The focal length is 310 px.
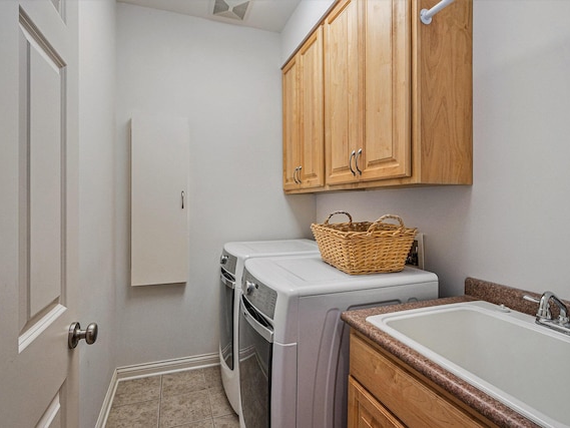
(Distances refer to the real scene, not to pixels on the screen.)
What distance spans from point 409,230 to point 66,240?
1.26m

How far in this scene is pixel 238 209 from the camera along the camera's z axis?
2567 millimetres

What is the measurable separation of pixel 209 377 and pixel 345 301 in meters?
1.63

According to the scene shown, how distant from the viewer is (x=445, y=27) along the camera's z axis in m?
1.26

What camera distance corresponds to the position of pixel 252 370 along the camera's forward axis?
1375 millimetres

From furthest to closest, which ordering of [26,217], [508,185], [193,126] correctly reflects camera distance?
[193,126], [508,185], [26,217]

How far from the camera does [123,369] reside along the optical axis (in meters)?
2.27

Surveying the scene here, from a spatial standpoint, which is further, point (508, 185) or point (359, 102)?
point (359, 102)

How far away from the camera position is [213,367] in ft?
8.08

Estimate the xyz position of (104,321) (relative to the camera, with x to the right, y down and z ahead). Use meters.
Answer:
(-1.09, 0.65, 1.89)

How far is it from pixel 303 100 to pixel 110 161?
136 centimetres

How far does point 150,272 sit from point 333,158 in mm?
1536

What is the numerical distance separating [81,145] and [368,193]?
159 cm

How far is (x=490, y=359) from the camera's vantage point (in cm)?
106

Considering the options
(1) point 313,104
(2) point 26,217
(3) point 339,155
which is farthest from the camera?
(1) point 313,104

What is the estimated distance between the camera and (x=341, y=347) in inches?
47.0

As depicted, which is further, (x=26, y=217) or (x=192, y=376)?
(x=192, y=376)

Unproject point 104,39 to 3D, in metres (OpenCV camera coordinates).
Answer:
(-1.07, -1.03, 1.85)

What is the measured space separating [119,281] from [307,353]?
1696 millimetres

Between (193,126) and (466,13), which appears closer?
(466,13)

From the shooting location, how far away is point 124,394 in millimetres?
2100

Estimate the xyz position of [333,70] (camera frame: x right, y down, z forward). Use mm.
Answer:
(277, -826, 1800)

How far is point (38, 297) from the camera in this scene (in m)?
0.64
